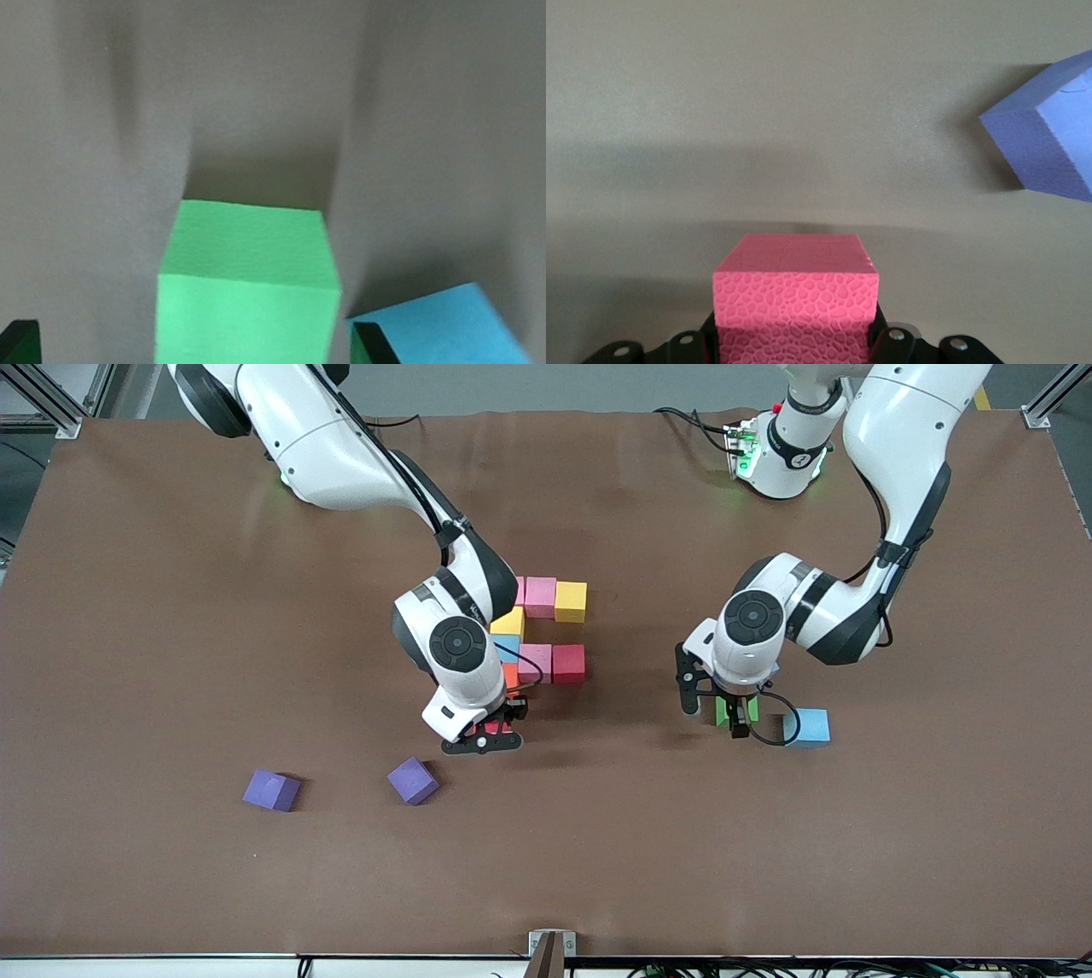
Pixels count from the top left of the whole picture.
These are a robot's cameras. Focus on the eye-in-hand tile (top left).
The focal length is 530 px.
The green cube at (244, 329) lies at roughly 0.177 metres from the camera.
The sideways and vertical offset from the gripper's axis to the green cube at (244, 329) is 0.016 metres to the right and 0.002 metres up.
